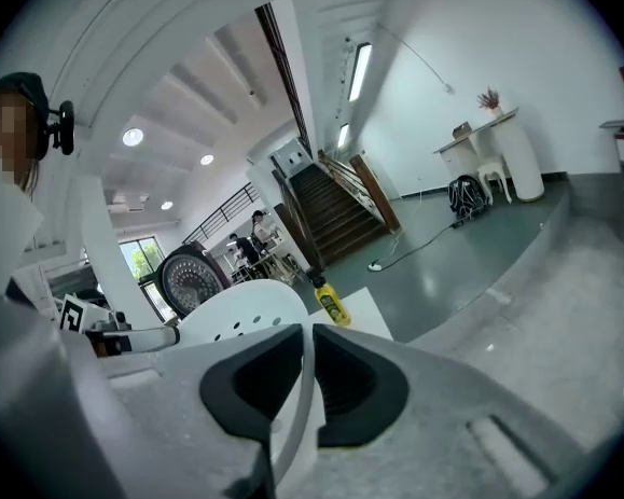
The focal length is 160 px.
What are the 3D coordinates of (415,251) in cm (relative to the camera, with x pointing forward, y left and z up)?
(150.9, -105.7, -2.8)

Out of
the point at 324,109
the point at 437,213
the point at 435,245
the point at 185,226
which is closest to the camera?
the point at 435,245

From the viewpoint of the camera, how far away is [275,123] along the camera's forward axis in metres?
4.904

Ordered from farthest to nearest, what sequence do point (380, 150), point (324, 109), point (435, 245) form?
point (380, 150), point (324, 109), point (435, 245)

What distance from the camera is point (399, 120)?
2162mm

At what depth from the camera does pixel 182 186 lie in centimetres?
526.6

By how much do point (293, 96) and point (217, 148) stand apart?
3918 mm

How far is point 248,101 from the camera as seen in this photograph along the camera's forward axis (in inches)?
161.10

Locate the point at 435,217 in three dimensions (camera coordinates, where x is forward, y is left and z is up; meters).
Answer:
(1.815, -1.623, 0.410)

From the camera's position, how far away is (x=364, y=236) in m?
2.566

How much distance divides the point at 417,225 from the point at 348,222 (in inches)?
50.55

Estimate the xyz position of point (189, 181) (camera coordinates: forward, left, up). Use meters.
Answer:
(5.233, 4.883, 2.669)

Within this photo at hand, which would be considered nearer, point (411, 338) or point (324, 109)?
point (411, 338)

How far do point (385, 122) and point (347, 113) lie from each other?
3.416 ft

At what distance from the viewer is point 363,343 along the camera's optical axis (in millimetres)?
79

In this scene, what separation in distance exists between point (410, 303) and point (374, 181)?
183.3cm

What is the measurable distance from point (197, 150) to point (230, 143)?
4.036 ft

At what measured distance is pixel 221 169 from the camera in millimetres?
5297

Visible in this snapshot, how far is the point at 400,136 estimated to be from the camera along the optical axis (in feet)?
8.000

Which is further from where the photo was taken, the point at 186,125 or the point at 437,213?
the point at 186,125

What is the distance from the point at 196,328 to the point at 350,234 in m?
2.792

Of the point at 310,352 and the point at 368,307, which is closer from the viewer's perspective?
the point at 310,352

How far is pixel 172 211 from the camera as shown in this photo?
552.2 cm
